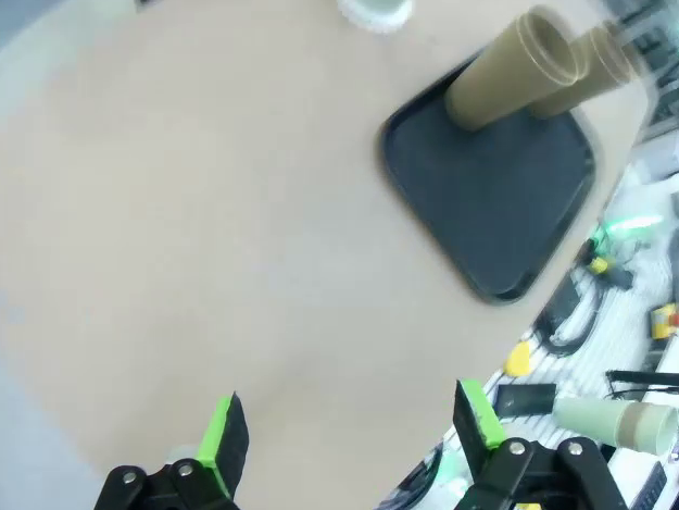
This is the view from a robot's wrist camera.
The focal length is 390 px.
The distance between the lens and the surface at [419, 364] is 16.0 inches.
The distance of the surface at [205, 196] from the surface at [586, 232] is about 20.6 inches.
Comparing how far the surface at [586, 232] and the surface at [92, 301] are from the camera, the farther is the surface at [586, 232].
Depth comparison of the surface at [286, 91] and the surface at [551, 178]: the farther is the surface at [551, 178].
